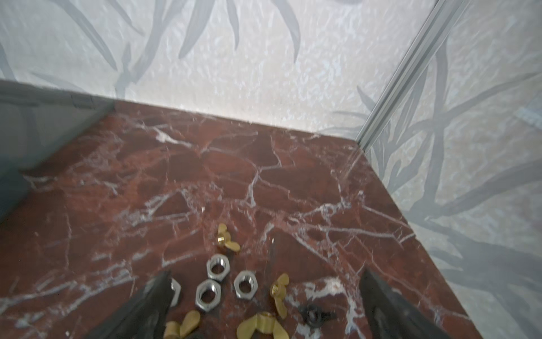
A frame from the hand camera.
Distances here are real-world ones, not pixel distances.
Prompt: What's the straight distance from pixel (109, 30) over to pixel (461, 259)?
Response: 0.71m

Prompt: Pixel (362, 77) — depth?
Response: 0.44m

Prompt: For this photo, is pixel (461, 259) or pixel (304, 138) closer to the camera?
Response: pixel (461, 259)

